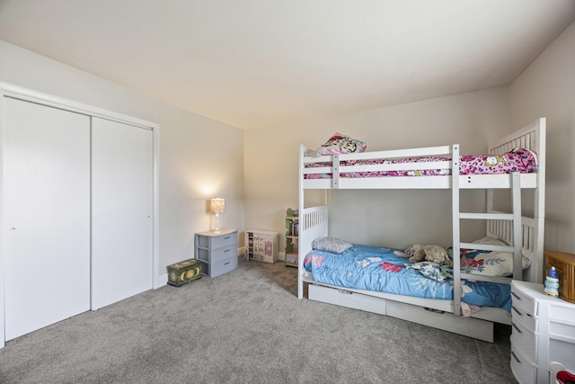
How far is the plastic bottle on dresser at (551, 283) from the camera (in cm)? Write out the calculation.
Opposite edges: (552, 266), (552, 296)
Actual size ≈ 18.9 cm
Apparent size = 296 − 266 = 30 px
Focal length ≈ 230 px
Distance = focal length × actual size / apparent size = 230 × 18.9 / 30 = 144.9 cm
